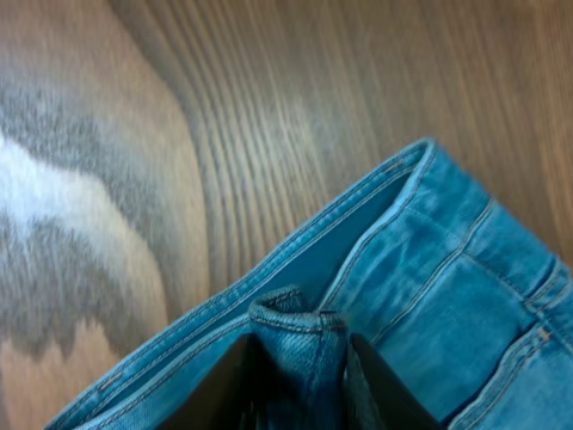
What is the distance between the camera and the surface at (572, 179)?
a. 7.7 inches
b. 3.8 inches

a.

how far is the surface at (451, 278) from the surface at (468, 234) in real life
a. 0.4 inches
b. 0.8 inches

b.

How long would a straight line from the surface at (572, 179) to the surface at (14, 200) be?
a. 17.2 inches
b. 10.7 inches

b.

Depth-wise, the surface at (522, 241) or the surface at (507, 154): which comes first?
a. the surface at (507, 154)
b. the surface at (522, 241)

b.

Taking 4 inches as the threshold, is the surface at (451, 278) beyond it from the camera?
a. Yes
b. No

a.

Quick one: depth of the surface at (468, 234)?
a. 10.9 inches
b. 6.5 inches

b.

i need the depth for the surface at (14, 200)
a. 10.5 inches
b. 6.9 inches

b.

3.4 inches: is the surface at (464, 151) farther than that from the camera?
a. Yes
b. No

a.

